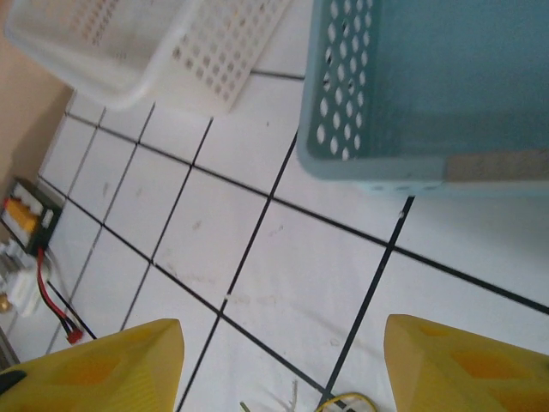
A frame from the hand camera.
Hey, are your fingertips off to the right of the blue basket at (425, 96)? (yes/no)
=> No.
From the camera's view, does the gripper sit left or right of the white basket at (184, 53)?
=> Right.
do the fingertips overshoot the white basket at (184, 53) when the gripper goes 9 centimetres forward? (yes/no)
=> No.
